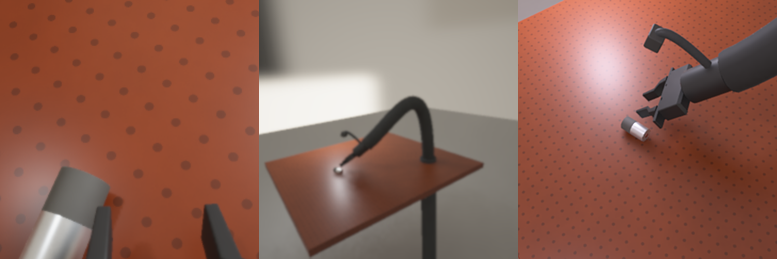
| proximity winner the point at x=97, y=28 vs the battery at x=63, y=225 | The battery at x=63, y=225 |
| the point at x=236, y=21 depth from viewpoint | 22.3 cm |
| nearer the camera, the point at x=63, y=212 or the point at x=147, y=126 | The point at x=63, y=212 |
| lens-to-point at x=45, y=156 distance | 19.7 cm |
